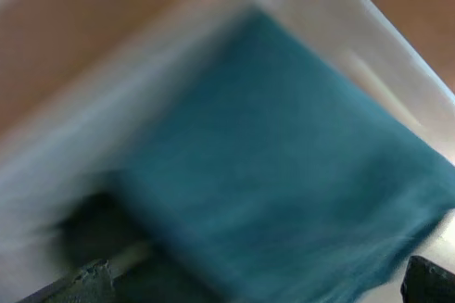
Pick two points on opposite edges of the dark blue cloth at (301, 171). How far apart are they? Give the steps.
True size ≈ 18.6 cm
Edges: (207, 280), (367, 96)
Size in the image = √((367 - 207)² + (280 - 96)²) = 244 px
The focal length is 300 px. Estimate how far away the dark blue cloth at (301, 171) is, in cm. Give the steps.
Distance from the camera = focal length · true size / size in the image = 300 · 18.6 / 244 = 22.9 cm
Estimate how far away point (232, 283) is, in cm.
22.2
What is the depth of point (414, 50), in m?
0.389
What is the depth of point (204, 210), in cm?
22.3
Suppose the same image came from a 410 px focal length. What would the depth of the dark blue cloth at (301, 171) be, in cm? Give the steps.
Distance from the camera = focal length · true size / size in the image = 410 · 18.6 / 244 = 31.3 cm
